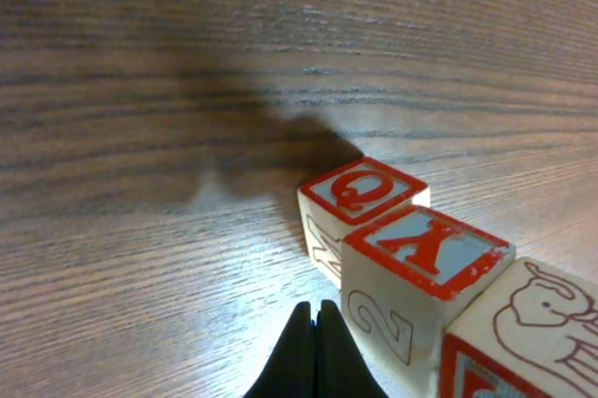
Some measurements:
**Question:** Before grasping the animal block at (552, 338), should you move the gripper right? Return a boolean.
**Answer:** true

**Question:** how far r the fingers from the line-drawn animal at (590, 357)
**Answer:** 5.7 centimeters

